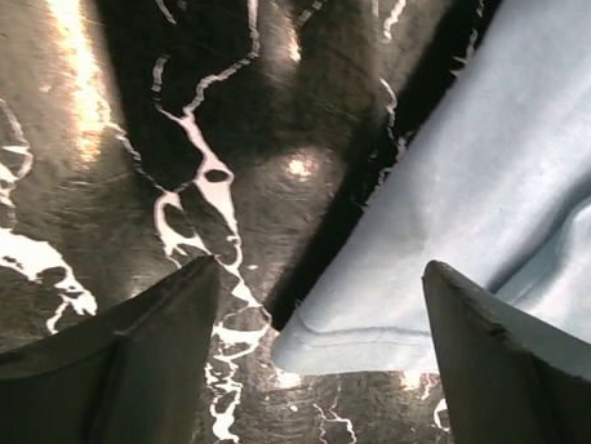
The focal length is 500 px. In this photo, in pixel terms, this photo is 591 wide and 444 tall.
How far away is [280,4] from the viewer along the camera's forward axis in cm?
12.6

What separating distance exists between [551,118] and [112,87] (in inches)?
4.82

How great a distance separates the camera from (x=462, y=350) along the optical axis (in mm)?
106

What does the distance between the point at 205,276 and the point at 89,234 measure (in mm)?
47

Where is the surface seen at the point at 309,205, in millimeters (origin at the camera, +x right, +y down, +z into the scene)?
(5, -5, 163)

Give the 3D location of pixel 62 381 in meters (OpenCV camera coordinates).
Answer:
(-0.029, 0.020, 0.064)

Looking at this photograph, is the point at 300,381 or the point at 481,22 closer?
the point at 481,22

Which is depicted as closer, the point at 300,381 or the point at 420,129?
the point at 420,129

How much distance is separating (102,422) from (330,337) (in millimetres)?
110

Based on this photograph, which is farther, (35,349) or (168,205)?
(168,205)

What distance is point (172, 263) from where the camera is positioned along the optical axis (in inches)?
6.58

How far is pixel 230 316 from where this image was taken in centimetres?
18.5

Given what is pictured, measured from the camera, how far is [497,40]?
12.2 cm

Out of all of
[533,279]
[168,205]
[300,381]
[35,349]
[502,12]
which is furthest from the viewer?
[300,381]

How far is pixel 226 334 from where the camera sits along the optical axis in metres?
0.19

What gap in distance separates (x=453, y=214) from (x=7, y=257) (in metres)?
0.14

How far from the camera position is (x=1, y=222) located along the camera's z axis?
14.9 centimetres

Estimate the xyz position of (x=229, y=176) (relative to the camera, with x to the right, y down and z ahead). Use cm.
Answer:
(-2.0, -1.4, 15.2)

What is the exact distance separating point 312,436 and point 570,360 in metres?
0.19

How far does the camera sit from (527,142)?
0.473ft

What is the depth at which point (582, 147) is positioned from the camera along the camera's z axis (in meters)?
0.16

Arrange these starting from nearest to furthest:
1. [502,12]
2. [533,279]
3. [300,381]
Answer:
[502,12], [533,279], [300,381]
